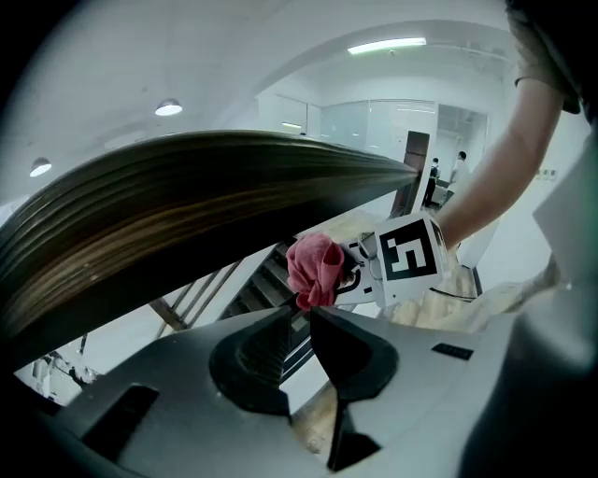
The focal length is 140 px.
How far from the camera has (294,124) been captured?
2.74 meters

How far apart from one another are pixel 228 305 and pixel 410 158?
8.833 ft

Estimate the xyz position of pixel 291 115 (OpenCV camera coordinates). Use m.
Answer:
(-0.198, -2.720, 2.577)

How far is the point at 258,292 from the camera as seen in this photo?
72.98 inches

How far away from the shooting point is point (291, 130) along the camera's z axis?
2789 mm

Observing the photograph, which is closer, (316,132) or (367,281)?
(367,281)

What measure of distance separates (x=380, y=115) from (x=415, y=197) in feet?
8.31

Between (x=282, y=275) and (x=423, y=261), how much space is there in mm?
1810

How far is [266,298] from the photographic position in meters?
1.69

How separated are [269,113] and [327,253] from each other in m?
3.15

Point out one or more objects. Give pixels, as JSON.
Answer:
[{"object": "handrail", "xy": [141, 225]}]

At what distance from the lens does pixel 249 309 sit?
1.69 metres

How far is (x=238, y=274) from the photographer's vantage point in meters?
1.90

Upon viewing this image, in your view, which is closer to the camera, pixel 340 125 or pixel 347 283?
pixel 347 283

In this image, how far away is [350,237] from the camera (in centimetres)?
209.7

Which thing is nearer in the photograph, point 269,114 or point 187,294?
point 187,294

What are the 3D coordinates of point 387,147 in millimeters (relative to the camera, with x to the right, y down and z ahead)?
(1719, -1771, 2244)

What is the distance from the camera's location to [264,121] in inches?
86.68
